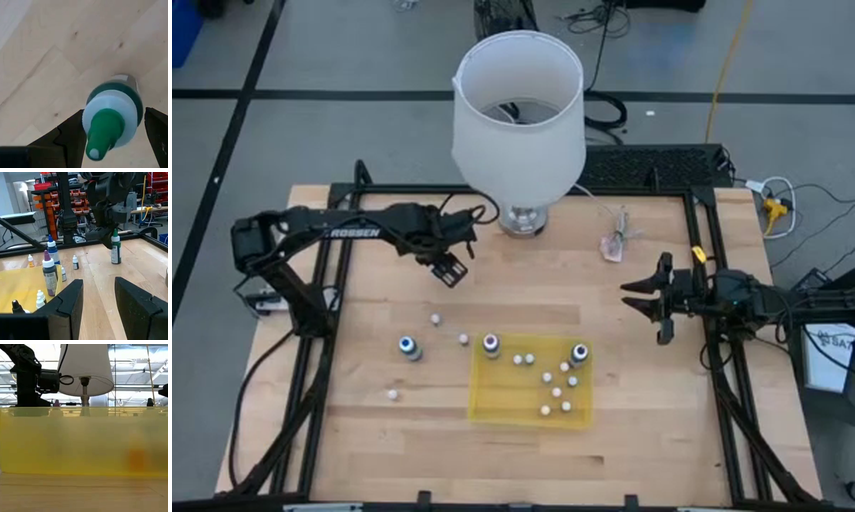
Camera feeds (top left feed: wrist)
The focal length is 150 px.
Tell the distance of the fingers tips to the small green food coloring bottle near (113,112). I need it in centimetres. 3.0
